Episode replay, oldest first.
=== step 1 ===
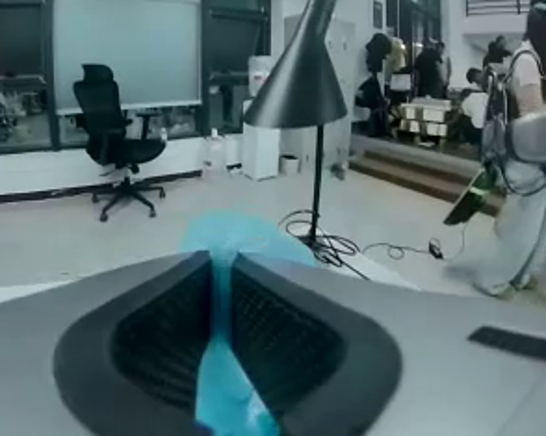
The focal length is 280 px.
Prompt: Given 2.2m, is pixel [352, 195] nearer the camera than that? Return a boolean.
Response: False

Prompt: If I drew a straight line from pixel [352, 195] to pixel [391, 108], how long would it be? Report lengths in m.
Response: Going straight from pixel [352, 195] to pixel [391, 108] covers 2.00m.

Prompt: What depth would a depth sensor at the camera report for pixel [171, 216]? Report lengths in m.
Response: The distance between the camera and pixel [171, 216] comes out to 2.16m.

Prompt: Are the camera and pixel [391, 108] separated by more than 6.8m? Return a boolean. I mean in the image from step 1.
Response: False

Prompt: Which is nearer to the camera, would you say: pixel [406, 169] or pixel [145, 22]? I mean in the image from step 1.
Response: Measured from the camera, the closer of pixel [406, 169] and pixel [145, 22] is pixel [145, 22].

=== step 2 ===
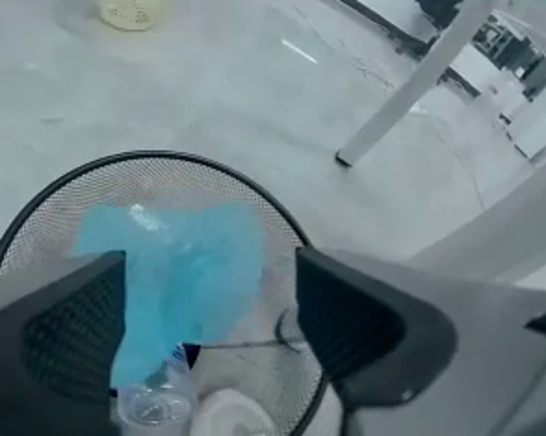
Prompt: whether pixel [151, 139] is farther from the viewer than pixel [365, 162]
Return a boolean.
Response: False

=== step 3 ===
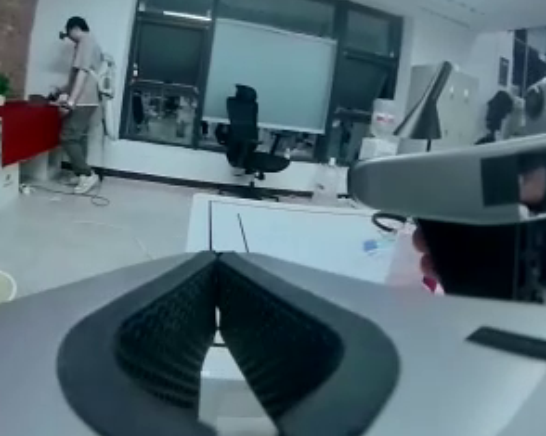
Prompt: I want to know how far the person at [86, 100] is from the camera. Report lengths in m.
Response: The camera is separated from the person at [86, 100] by 1.92m.

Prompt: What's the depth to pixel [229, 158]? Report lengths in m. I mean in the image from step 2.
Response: The estimated depth of pixel [229, 158] from the camera is 0.59m.

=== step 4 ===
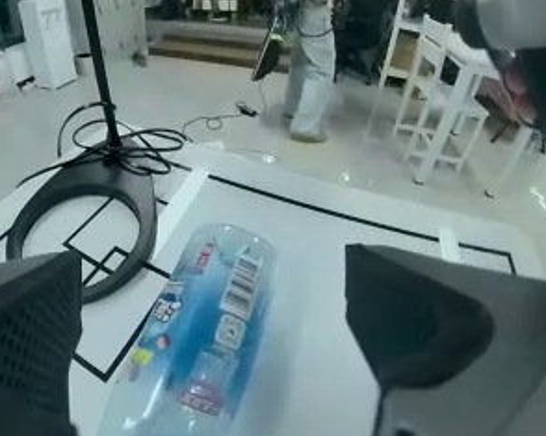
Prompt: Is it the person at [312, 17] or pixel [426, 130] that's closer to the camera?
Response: Out of the person at [312, 17] and pixel [426, 130], closest to the camera is the person at [312, 17].

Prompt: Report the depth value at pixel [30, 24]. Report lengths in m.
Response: The z-distance from the camera to pixel [30, 24] is 1.35m.

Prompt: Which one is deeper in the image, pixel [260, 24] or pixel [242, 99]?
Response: Of pixel [242, 99] and pixel [260, 24], the camera is farther from pixel [260, 24].

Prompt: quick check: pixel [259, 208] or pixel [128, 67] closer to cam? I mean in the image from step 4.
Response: In the depth comparison of pixel [259, 208] and pixel [128, 67], the closer one is pixel [259, 208].

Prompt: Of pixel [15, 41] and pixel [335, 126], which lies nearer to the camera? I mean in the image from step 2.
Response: Between pixel [15, 41] and pixel [335, 126], the one that comes first in depth is pixel [15, 41].

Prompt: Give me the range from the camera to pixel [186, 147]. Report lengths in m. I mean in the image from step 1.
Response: The camera is separated from pixel [186, 147] by 2.79m.

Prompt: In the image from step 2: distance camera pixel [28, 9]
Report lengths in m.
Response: The range from the camera to pixel [28, 9] is 0.44m.

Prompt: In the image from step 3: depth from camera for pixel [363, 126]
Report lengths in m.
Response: Pixel [363, 126] lies at roughly 3.69m from the camera.

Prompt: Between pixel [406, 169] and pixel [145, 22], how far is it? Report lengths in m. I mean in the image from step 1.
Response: Between pixel [145, 22] and pixel [406, 169], the distance is 3.27m.

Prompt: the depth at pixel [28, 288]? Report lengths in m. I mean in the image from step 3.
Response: The estimated depth of pixel [28, 288] from the camera is 1.14m.

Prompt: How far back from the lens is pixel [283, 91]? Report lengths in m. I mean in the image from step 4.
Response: The camera is separated from pixel [283, 91] by 2.31m.

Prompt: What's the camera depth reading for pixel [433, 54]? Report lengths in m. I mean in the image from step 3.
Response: Pixel [433, 54] has a depth from the camera of 3.23m.

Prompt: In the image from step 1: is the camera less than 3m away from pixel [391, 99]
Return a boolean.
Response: False

